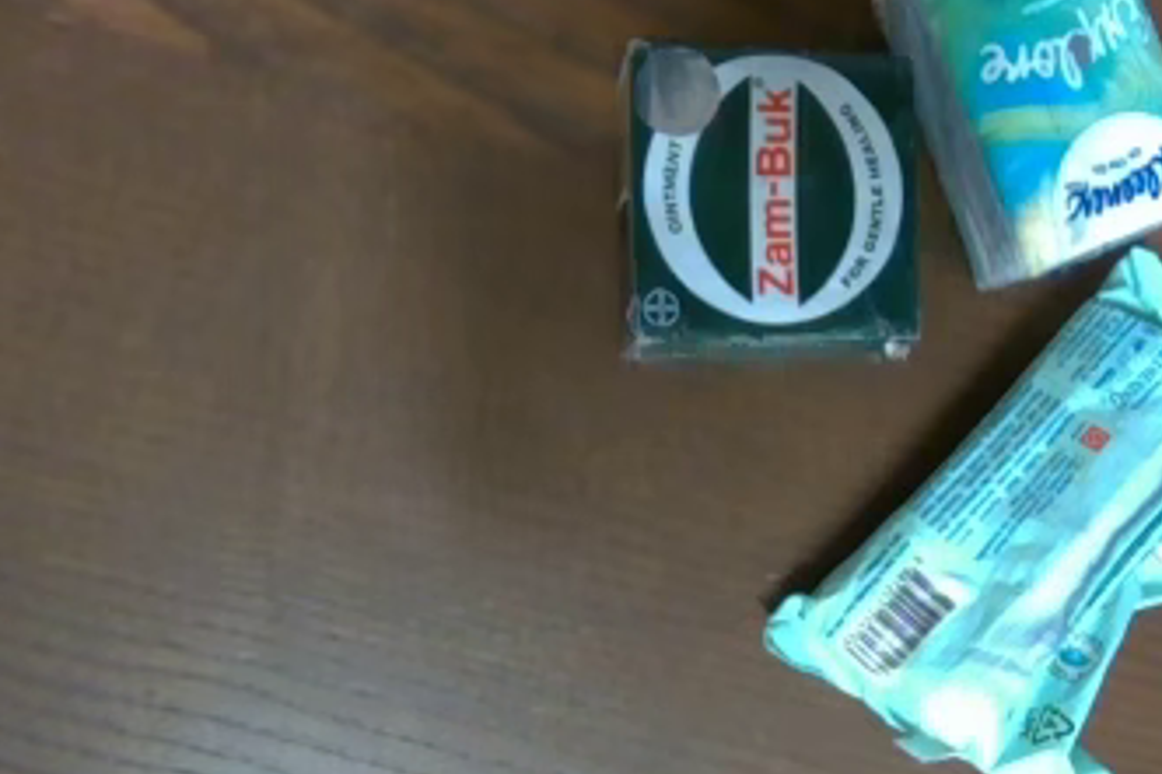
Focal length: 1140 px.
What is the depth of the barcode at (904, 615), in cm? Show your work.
Actual span: about 2.3 cm
Edges: (861, 666), (932, 584)
Span in pixels = sqrt((932 - 861)^2 + (666 - 584)^2) = 108 px
Distance = focal length * actual span / span in pixels = 1140 * 2.3 / 108 = 24.3 cm
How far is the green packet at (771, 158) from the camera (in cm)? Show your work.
Actual span: about 6.3 cm
Edges: (771, 50), (771, 355)
Span in pixels = 355 - 50 = 305 px
Distance = focal length * actual span / span in pixels = 1140 * 6.3 / 305 = 23.5 cm
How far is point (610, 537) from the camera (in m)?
0.260
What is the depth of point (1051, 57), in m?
0.236
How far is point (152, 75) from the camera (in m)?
0.243
